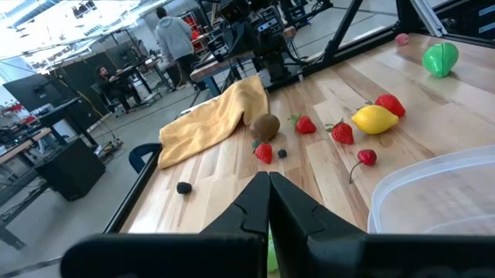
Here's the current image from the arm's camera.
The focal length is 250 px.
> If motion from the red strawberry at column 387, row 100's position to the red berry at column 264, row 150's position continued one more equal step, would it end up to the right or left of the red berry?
left
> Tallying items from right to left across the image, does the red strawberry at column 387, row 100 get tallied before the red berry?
yes
